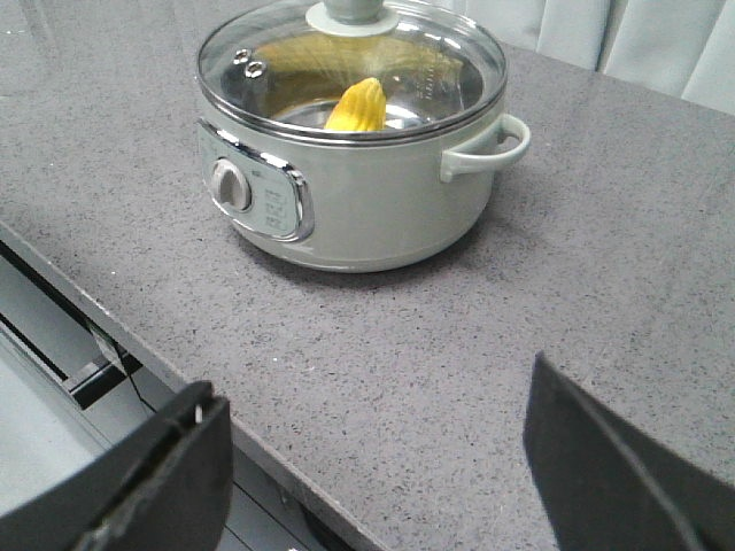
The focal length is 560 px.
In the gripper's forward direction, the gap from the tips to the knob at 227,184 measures 12in.
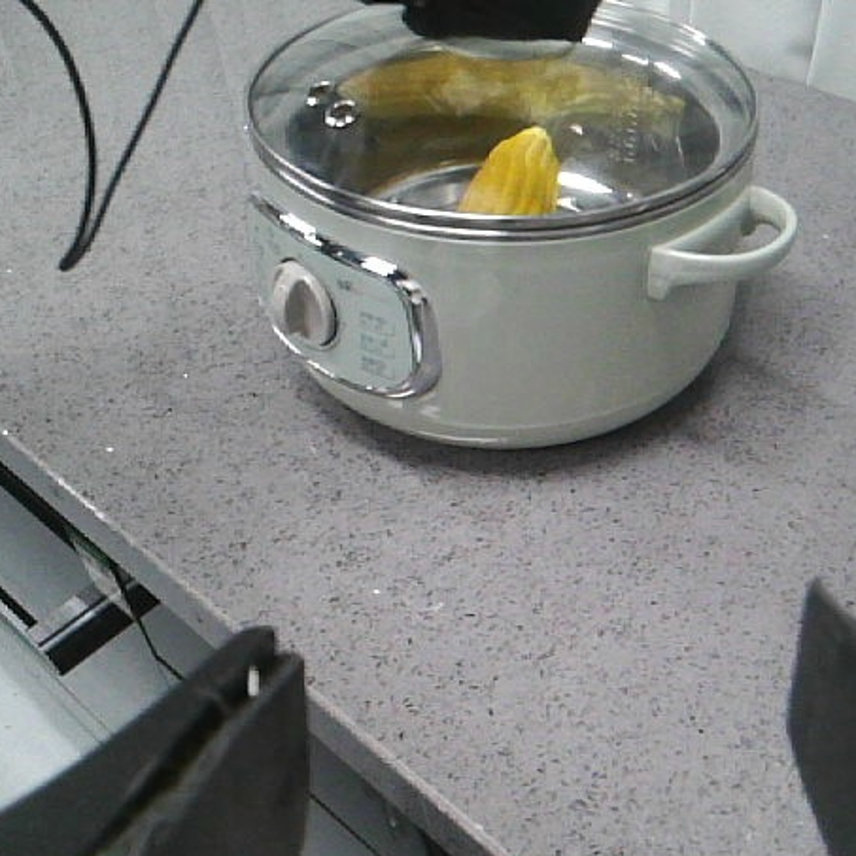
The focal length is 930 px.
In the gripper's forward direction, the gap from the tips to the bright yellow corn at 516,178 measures 16in.
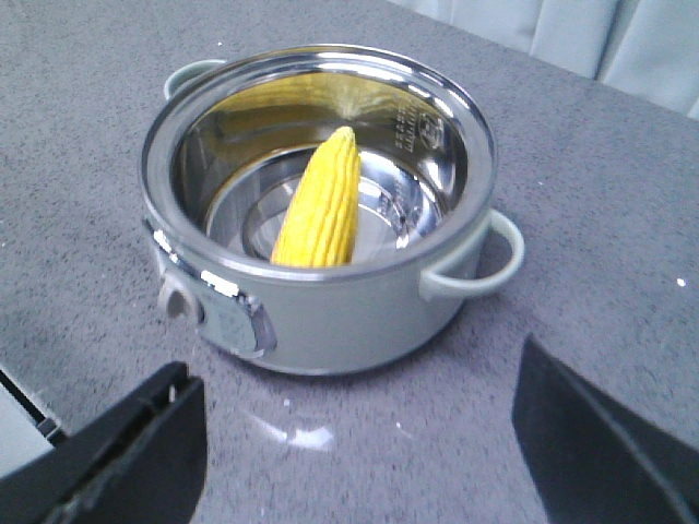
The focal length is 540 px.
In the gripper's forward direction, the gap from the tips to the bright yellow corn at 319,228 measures 10in.
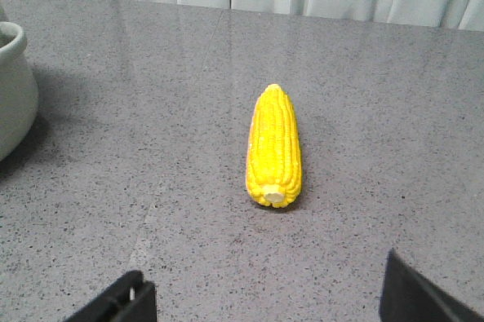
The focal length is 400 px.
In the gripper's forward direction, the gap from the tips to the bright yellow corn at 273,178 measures 9in.
